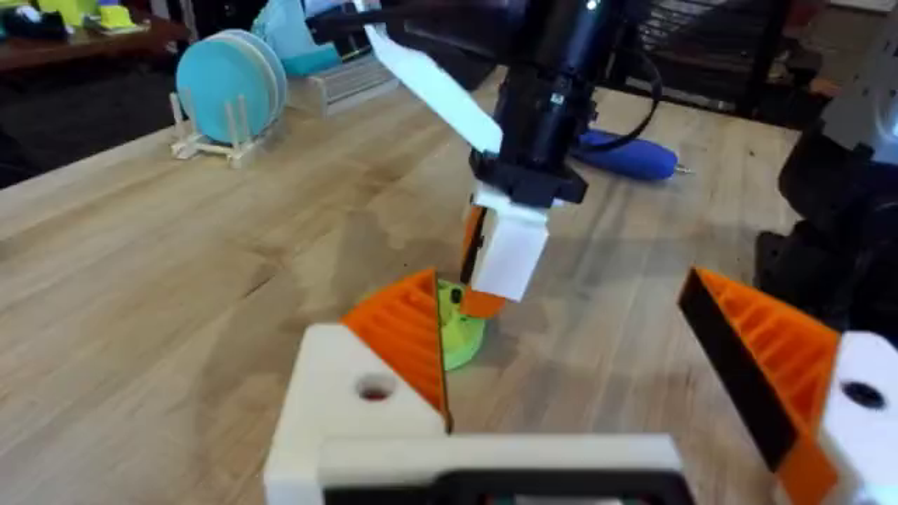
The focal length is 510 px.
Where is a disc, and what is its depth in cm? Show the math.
Pixel: (458, 334)
Edge pixels: (460, 284), (465, 363)
Apparent size = sqrt((465 - 460)**2 + (363 - 284)**2) = 79 px
True size ~ 6.1 cm
Depth = focal length * true size / apparent size = 510 * 6.1 / 79 = 39.4 cm
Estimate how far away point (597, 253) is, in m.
0.50
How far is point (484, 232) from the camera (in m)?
0.34
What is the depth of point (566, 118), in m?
0.32
